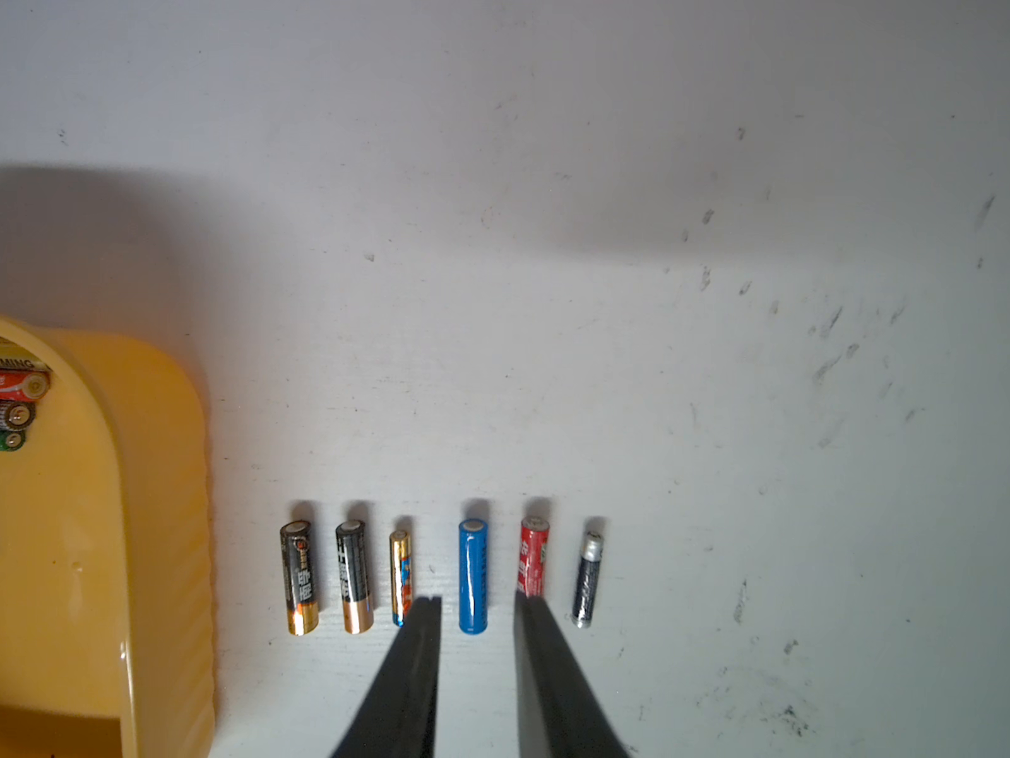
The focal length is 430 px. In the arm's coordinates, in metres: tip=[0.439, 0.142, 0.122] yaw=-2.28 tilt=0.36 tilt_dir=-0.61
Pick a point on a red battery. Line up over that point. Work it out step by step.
Red battery: at (532, 554)
Where the gripper would land: (479, 466)
Error right in the image: about 0.024 m
Error up in the image: about -0.034 m
Image right, in the arm's axes = (cos(yaw), sin(yaw)) = (cos(-2.28), sin(-2.28)) = (-0.651, -0.759)
Image up, in the arm's axes = (-sin(yaw), cos(yaw)) = (0.759, -0.651)
Move = error right * image right + error up * image up = 0.024 * (-0.651, -0.759) + (-0.034) * (0.759, -0.651) = (-0.041, 0.004) m
Goal = tip + move = (0.439, 0.142) + (-0.041, 0.004) = (0.398, 0.146) m
Distance to move = sqrt((-0.041)^2 + 0.004^2) = 0.041 m
Lined up before moving (within 0.02 m)? 0.041 >= 0.02, so no
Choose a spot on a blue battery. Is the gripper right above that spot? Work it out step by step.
Blue battery: at (473, 530)
Where the gripper would land: (479, 466)
Error right in the image: about -0.002 m
Error up in the image: about -0.025 m
Image right, in the arm's axes = (cos(yaw), sin(yaw)) = (cos(-2.28), sin(-2.28)) = (-0.651, -0.759)
Image up, in the arm's axes = (-sin(yaw), cos(yaw)) = (0.759, -0.651)
Move = error right * image right + error up * image up = -0.002 * (-0.651, -0.759) + (-0.025) * (0.759, -0.651) = (-0.018, 0.018) m
Goal = tip + move = (0.439, 0.142) + (-0.018, 0.018) = (0.421, 0.160) m
Distance to move = sqrt((-0.018)^2 + 0.018^2) = 0.025 m
Lined up (within 0.02 m)? 0.025 >= 0.02, so no
